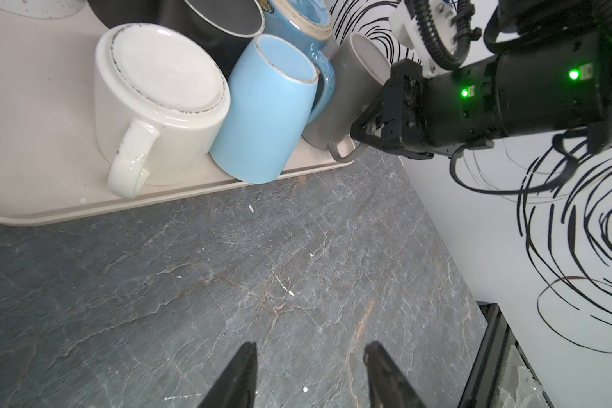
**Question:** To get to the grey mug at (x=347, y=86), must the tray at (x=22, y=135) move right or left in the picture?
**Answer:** right

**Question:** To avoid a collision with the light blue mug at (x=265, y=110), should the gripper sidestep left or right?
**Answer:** right

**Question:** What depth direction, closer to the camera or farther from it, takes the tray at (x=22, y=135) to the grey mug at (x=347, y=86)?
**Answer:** farther

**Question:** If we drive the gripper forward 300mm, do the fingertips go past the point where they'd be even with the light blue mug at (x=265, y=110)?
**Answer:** Yes.

